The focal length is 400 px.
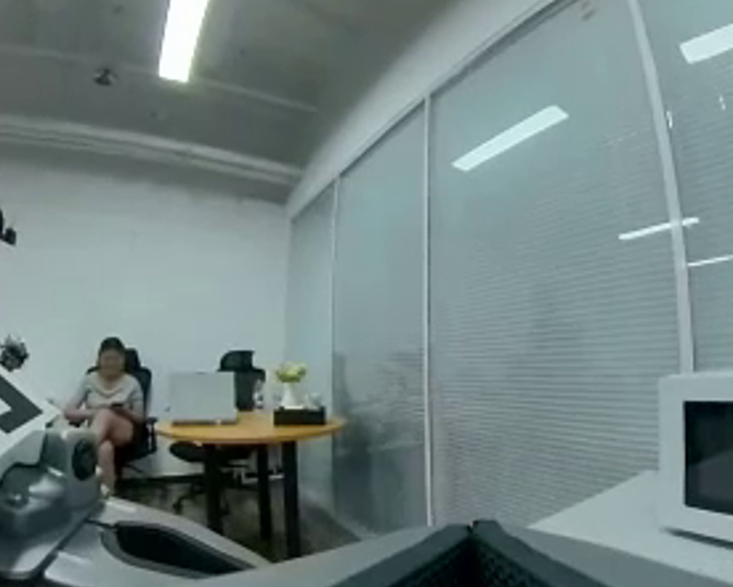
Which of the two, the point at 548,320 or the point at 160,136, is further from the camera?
the point at 160,136

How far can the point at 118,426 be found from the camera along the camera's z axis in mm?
2471

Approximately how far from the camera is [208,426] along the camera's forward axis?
72.07 inches

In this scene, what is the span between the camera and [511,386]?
1.21m

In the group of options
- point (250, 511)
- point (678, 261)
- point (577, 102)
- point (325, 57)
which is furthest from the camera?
point (325, 57)

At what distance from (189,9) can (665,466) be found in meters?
2.57

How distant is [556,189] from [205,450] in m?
1.88

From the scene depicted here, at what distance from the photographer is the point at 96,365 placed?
106.68 inches

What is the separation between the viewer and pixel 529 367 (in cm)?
114.9

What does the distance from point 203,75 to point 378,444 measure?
10.519 feet

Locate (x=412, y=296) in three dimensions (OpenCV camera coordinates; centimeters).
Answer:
(20.1, 1.1, 177.9)

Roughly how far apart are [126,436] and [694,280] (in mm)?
3102

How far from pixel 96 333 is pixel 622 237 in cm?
346.7

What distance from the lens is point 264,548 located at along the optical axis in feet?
6.34

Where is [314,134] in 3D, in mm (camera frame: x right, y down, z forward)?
(-448, -1283, 3252)

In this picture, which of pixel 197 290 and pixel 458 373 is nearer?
pixel 458 373

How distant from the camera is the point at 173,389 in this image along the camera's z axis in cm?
182.8

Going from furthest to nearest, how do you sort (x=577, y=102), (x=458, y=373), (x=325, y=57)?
(x=325, y=57)
(x=458, y=373)
(x=577, y=102)

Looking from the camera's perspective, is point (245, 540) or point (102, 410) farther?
point (102, 410)

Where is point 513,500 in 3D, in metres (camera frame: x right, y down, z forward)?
(0.452, 0.675, 1.138)

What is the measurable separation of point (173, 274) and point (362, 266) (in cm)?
184.3

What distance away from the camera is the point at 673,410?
44.3 cm

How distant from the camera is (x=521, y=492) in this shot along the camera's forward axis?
3.664ft
